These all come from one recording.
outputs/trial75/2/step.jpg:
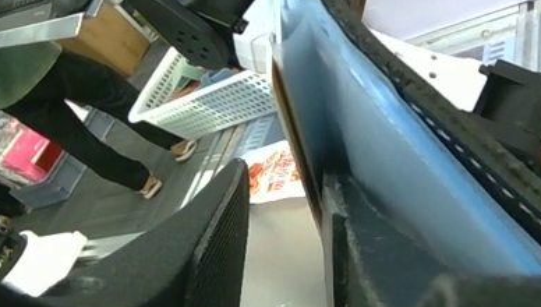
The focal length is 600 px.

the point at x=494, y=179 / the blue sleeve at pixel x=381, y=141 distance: 0.9 in.
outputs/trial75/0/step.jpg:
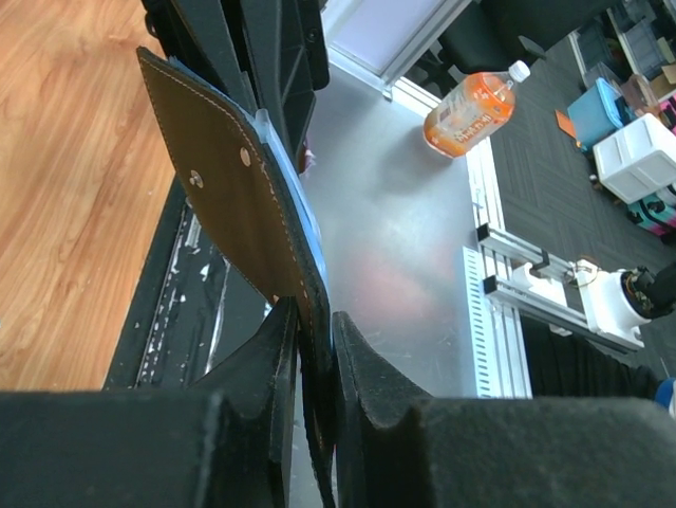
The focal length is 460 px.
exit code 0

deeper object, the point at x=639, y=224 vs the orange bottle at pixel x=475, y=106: The point at x=639, y=224.
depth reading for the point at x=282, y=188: 5.3 in.
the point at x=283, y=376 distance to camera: 3.6 in.
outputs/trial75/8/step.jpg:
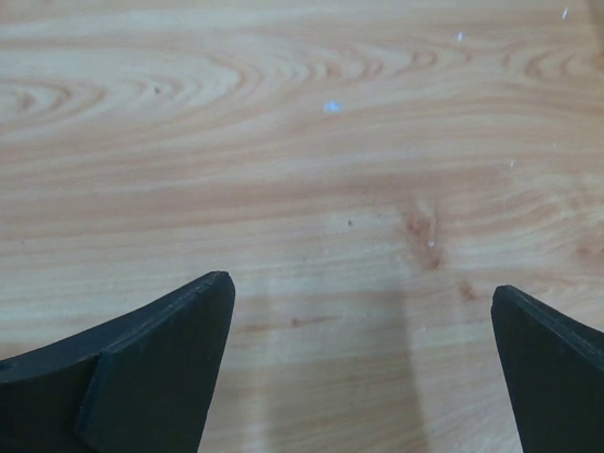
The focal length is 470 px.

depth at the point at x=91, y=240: 8.6 in.
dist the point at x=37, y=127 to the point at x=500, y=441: 9.9 in.
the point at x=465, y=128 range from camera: 8.9 in.
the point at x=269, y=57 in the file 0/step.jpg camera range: 6.3 in.
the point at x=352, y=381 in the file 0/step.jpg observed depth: 3.4 in.
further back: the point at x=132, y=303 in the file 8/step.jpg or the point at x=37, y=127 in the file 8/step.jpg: The point at x=37, y=127 in the file 8/step.jpg.
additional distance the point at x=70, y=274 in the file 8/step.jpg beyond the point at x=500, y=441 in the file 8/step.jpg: 1.3 in.
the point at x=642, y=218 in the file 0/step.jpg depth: 146.8 in.
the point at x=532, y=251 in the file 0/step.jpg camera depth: 34.9 in.
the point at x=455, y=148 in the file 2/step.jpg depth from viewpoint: 3.5 in.
